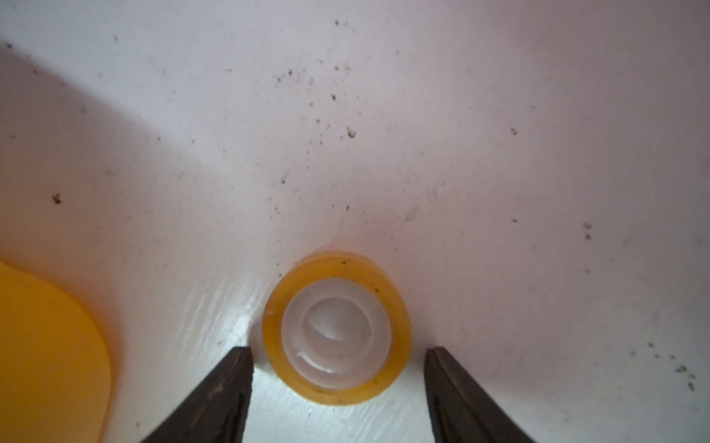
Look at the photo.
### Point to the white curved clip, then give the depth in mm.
The camera can't see the white curved clip from here.

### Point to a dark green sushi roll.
I can't see the dark green sushi roll here.

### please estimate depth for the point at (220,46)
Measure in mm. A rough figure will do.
82 mm or so.

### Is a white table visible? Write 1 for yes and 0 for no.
1

